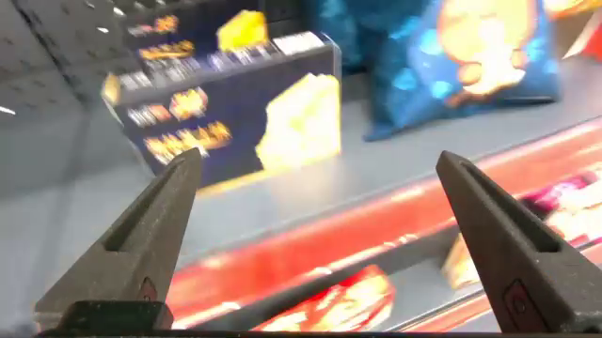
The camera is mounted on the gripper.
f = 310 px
Input: With respect to the picture, does the red edge strip head down or up to reach the dark blue cracker box seen at 243,104?
Output: up
Input: Is a gripper opening of 20 cm wide enough to fit around the dark blue cracker box seen at 243,104? (yes/no)
Output: yes
